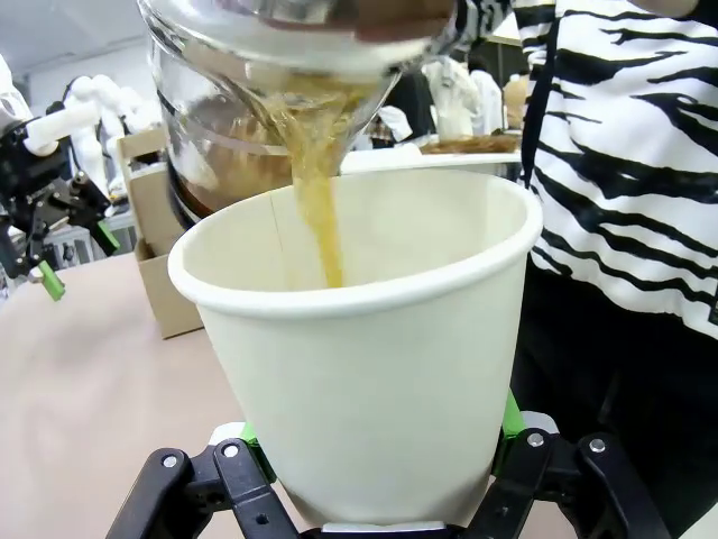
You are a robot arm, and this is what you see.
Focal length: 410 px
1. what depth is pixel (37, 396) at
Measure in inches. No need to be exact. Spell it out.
Twelve inches
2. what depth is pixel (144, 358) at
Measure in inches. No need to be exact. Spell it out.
Fifteen inches
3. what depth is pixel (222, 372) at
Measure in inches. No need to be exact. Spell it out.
Fourteen inches
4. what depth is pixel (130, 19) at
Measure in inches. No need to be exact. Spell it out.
One hundred fifty-two inches
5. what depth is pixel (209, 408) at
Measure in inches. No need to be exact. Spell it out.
Twelve inches
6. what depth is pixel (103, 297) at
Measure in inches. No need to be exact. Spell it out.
Twenty-one inches
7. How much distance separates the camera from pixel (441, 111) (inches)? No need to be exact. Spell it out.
One hundred nineteen inches
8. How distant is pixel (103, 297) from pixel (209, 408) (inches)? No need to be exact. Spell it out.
Fourteen inches
